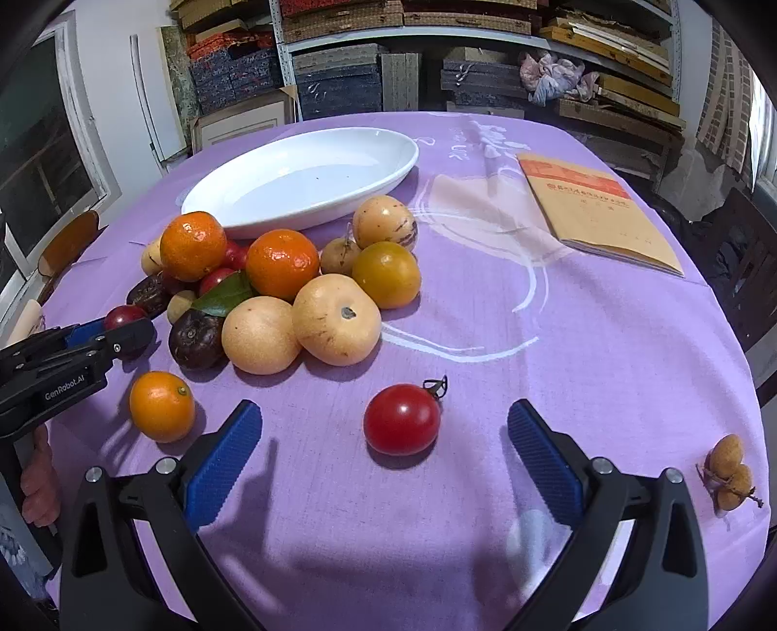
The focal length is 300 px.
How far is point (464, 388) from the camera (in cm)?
13.8
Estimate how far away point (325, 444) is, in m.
0.126
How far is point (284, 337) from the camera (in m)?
0.141
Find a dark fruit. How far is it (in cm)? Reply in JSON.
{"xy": [195, 336], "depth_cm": 14.7}
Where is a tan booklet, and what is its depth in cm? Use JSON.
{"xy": [589, 211], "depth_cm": 22.7}
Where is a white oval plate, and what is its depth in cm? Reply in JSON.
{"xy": [311, 178], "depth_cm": 30.2}
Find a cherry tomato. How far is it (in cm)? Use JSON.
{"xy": [403, 415], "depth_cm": 10.7}
